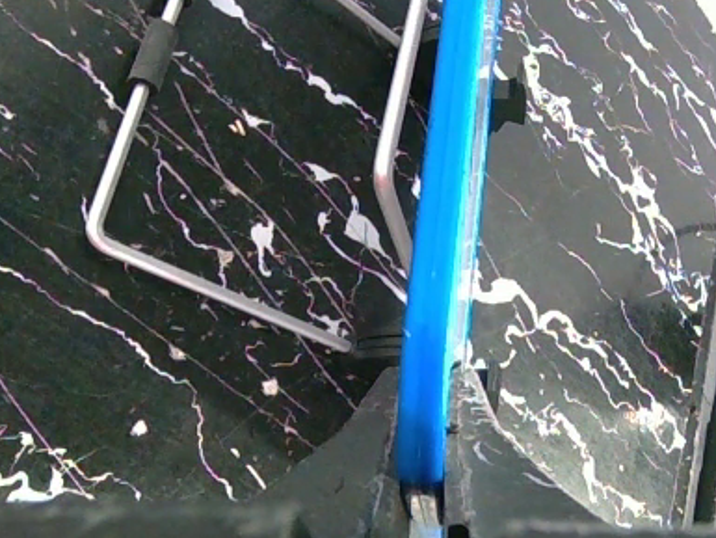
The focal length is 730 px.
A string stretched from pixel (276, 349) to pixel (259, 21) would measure 134 mm.
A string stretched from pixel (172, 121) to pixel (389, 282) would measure 108 mm.
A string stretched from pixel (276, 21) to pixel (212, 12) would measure 29 mm.
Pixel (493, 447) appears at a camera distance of 102 mm.
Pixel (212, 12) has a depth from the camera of 289 mm.
